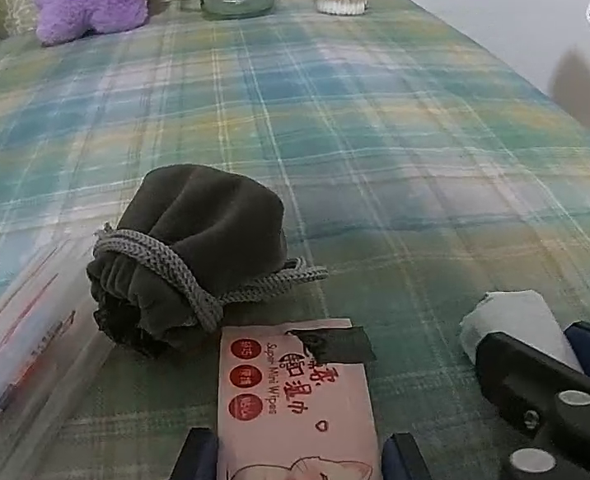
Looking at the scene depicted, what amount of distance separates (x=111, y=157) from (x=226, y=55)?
163 millimetres

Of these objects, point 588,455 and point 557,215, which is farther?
point 557,215

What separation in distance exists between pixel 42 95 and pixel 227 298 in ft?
0.955

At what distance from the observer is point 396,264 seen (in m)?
0.182

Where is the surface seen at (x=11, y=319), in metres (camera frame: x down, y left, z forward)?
(0.021, 0.085, 0.134)

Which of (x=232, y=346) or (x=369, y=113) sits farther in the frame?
(x=369, y=113)

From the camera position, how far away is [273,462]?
0.112 meters

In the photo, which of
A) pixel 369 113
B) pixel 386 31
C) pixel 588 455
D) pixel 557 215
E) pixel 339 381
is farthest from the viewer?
pixel 386 31

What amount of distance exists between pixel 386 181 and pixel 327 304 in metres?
0.083

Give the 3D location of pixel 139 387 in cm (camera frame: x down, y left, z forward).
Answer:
(4.3, 4.6, 14.0)

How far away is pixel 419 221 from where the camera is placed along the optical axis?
0.202 meters

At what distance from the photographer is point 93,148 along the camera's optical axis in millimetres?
260

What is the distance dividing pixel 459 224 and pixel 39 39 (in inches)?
20.08

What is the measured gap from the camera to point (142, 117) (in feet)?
0.940

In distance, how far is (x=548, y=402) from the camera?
100 millimetres

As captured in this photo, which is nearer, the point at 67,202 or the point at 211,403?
the point at 211,403

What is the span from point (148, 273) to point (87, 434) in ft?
0.164

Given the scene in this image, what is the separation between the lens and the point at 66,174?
0.240 meters

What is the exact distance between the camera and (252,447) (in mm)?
115

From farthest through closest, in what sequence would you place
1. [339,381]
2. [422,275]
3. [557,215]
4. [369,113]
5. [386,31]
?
[386,31] > [369,113] > [557,215] > [422,275] > [339,381]

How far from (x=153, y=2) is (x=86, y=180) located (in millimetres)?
360

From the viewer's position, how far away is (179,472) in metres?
0.094

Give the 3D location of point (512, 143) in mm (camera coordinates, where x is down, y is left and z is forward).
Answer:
(-57, -120, 262)
